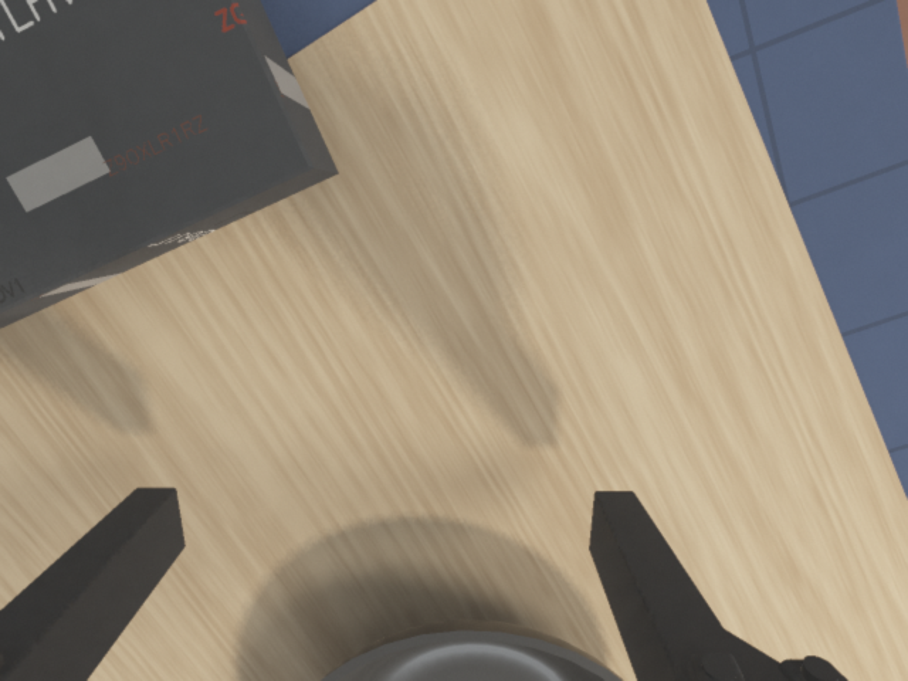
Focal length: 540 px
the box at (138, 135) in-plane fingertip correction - Left by 5.0 cm / up by 8.9 cm.
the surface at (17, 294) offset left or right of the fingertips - Left by 8.4 cm.
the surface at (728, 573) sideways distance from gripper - Right by 10.1 cm.
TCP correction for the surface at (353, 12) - Left by 0.8 cm / up by 11.9 cm.
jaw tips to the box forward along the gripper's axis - 0.8 cm.
